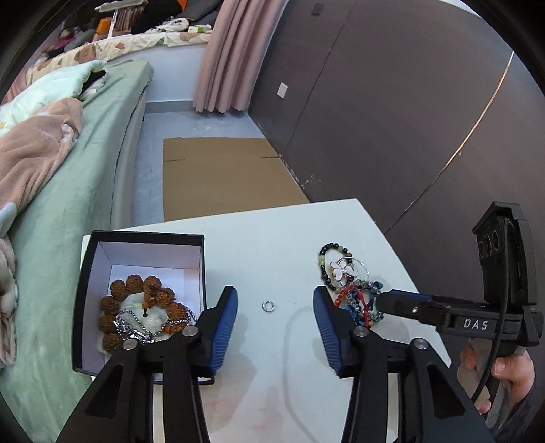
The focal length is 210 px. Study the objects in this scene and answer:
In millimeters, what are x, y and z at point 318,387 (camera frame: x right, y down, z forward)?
(45, 151, 167)

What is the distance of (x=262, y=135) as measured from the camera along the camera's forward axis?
4.420 ft

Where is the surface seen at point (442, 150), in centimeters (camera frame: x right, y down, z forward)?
(50.6, -25.9, 43.4)

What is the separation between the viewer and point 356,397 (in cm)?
4.5

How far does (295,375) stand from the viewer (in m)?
0.17

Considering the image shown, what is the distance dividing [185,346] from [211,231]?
0.18 m

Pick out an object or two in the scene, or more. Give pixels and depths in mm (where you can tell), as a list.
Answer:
- green sheet [68, 177]
- brown bead bracelet [136, 296]
- dark wall panel [391, 119]: 561 mm
- black jewelry box [85, 272]
- small silver ring [268, 305]
- white table [272, 238]: 262 mm

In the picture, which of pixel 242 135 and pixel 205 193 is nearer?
pixel 205 193

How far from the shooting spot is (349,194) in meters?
0.81

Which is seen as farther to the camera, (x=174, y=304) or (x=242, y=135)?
(x=242, y=135)

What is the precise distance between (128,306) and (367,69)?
0.97 m

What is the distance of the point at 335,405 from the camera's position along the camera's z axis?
6.21 inches

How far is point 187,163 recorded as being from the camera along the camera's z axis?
95.5 cm

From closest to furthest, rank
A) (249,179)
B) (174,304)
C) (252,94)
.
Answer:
(174,304)
(249,179)
(252,94)

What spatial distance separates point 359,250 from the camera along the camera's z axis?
0.30 meters

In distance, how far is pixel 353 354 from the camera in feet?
0.22

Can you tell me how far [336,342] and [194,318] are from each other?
5.59 inches
